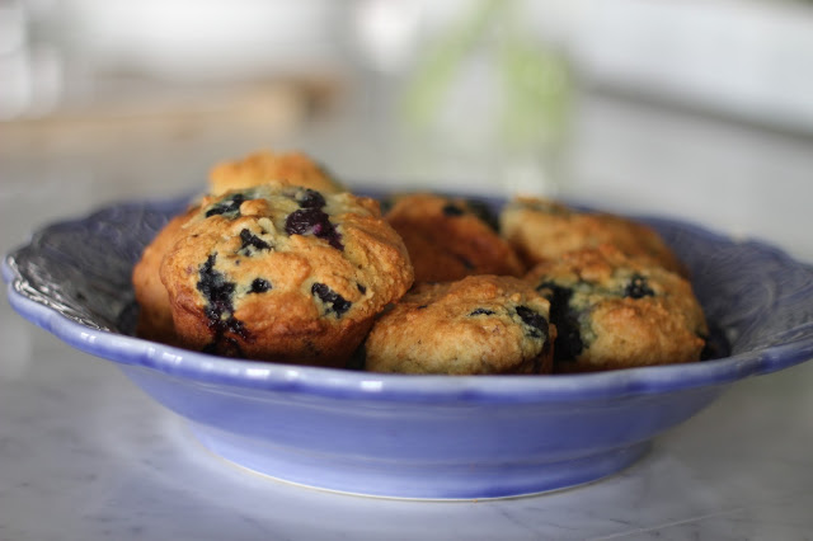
The estimated width of the blueberry muffin at (x=282, y=274) is 7 cm.
The blueberry muffin at (x=282, y=274) is at a depth of 47 cm.
